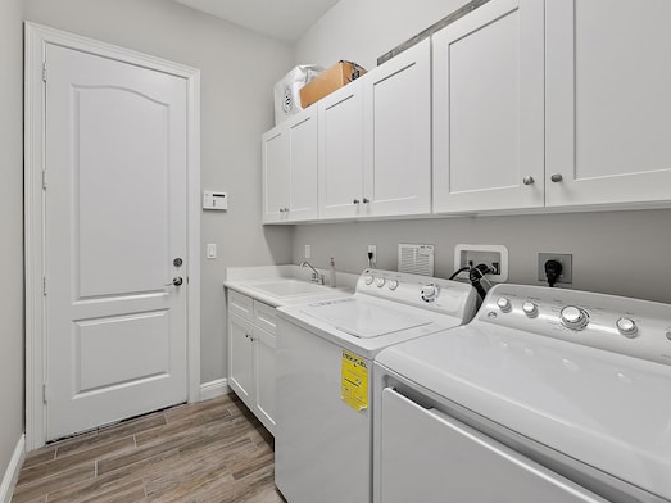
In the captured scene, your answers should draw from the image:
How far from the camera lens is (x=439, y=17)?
1.68m

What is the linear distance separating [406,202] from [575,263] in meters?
0.66

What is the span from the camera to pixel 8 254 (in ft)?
4.90

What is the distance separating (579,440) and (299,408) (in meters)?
1.00

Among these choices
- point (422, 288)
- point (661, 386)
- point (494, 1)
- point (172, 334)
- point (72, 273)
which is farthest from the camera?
point (172, 334)

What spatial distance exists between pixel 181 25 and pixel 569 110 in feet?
8.39

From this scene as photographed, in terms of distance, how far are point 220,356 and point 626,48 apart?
268 cm

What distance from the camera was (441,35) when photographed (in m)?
1.29

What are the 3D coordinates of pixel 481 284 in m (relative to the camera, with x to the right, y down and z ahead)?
(0.66, 0.15, 1.52)

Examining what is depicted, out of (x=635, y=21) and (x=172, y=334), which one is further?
(x=172, y=334)

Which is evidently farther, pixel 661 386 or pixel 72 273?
pixel 72 273

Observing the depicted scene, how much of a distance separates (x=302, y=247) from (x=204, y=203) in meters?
0.85

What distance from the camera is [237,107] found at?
253 centimetres

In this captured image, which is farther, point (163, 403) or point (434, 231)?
point (163, 403)

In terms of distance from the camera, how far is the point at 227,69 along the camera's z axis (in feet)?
8.12

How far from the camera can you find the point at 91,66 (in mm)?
1916

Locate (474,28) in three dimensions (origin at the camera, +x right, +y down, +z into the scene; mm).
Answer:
(496, -808, 1184)

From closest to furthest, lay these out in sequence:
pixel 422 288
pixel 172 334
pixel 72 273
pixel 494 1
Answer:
pixel 494 1, pixel 422 288, pixel 72 273, pixel 172 334

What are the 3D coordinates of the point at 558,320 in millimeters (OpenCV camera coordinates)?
(701, 215, 1082)

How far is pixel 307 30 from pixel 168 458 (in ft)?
10.4

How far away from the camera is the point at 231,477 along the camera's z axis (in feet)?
5.50

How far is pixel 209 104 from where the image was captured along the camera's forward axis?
2.39 m

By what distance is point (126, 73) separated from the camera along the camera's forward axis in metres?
2.03
